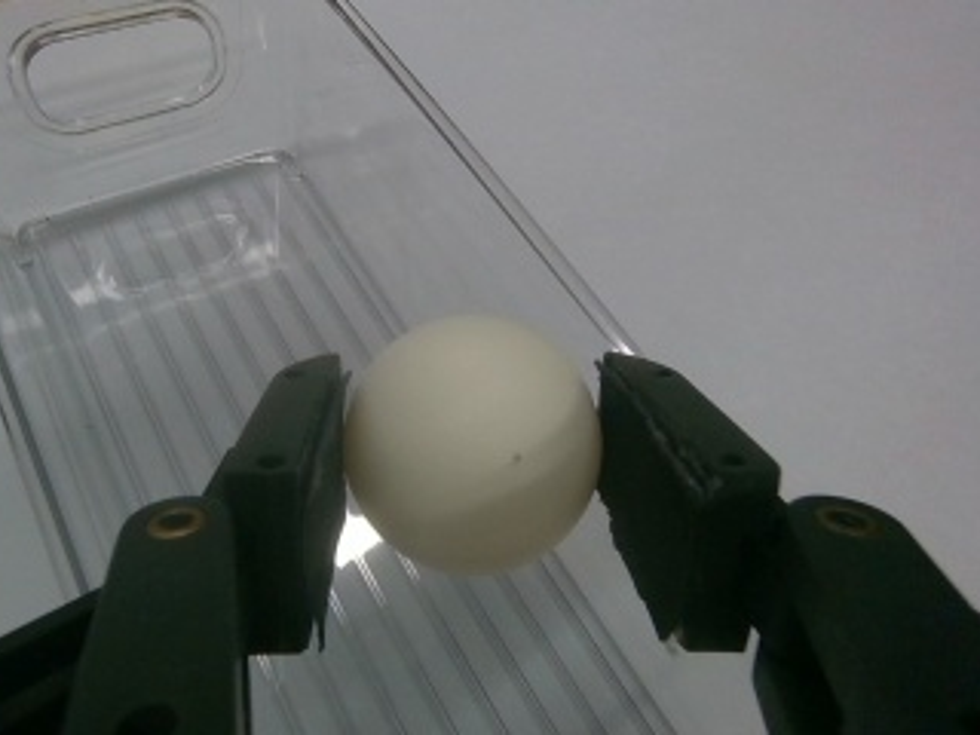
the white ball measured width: 3.5 centimeters
